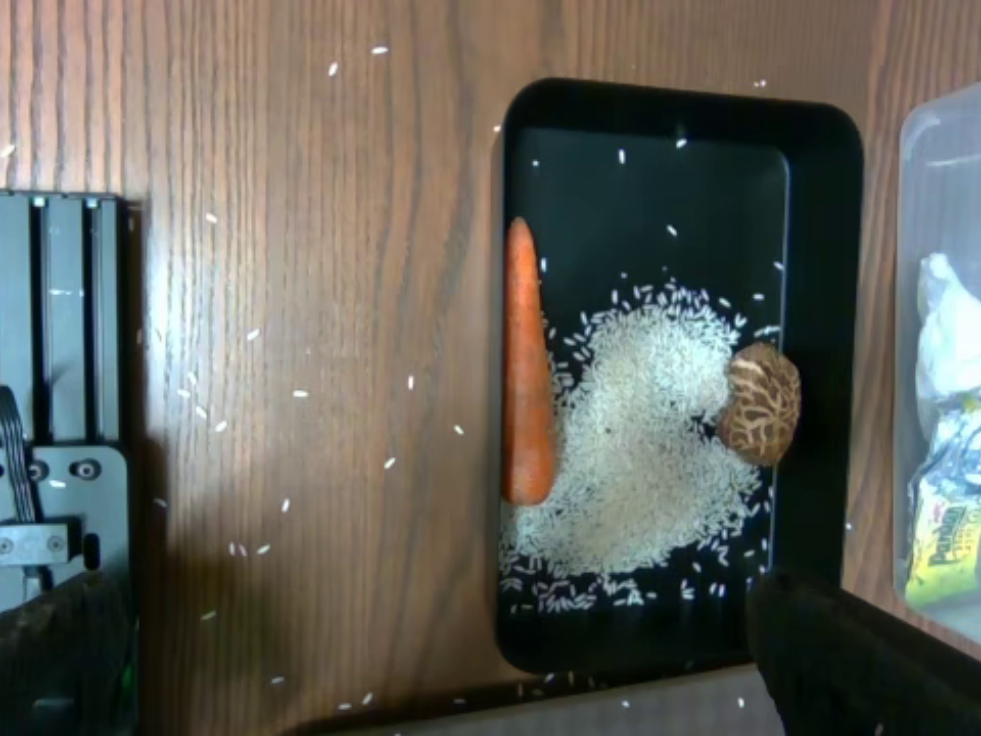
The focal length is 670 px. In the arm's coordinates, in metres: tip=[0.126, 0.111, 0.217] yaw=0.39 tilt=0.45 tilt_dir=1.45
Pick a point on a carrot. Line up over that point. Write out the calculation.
Carrot: at (530, 432)
Spot straight below the gripper: (326, 407)
Error right in the image: about 0.092 m
Error up in the image: about -0.010 m
Image right, in the arm's axes = (cos(yaw), sin(yaw)) = (cos(0.39), sin(0.39)) = (0.925, 0.380)
Image up, in the arm's axes = (-sin(yaw), cos(yaw)) = (-0.380, 0.925)
Move = error right * image right + error up * image up = 0.092 * (0.925, 0.380) + (-0.010) * (-0.380, 0.925) = (0.089, 0.026) m
New position = tip + move = (0.126, 0.111) + (0.089, 0.026) = (0.215, 0.137) m
Distance to move = sqrt(0.089^2 + 0.026^2) = 0.093 m
Lined up before the move (within 0.02 m)? 0.093 >= 0.02, so no
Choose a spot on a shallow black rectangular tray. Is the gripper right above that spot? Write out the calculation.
Shallow black rectangular tray: at (753, 187)
Spot straight below the gripper: (326, 407)
Error right in the image: about 0.223 m
Error up in the image: about 0.115 m
Image right, in the arm's axes = (cos(yaw), sin(yaw)) = (cos(0.39), sin(0.39)) = (0.925, 0.380)
Image up, in the arm's axes = (-sin(yaw), cos(yaw)) = (-0.380, 0.925)
Move = error right * image right + error up * image up = 0.223 * (0.925, 0.380) + 0.115 * (-0.380, 0.925) = (0.163, 0.191) m
New position = tip + move = (0.126, 0.111) + (0.163, 0.191) = (0.289, 0.302) m
Distance to move = sqrt(0.163^2 + 0.191^2) = 0.251 m
Lined up (within 0.02 m)? 0.251 >= 0.02, so no
